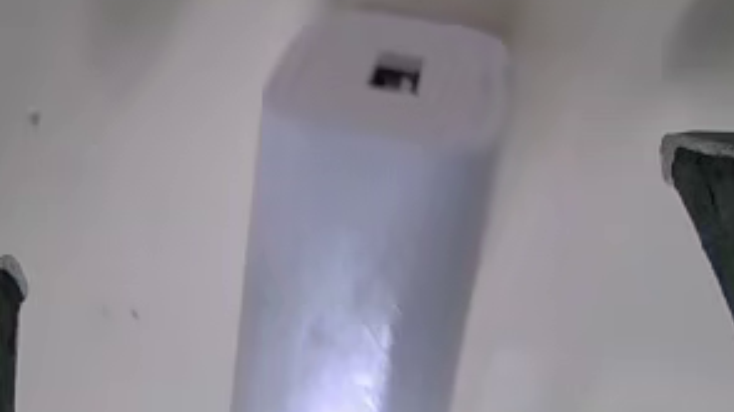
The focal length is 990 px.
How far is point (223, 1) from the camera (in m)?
0.12
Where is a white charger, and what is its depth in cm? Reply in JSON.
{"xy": [370, 273], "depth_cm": 9.2}
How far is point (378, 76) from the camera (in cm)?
9.6
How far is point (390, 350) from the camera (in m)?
0.10
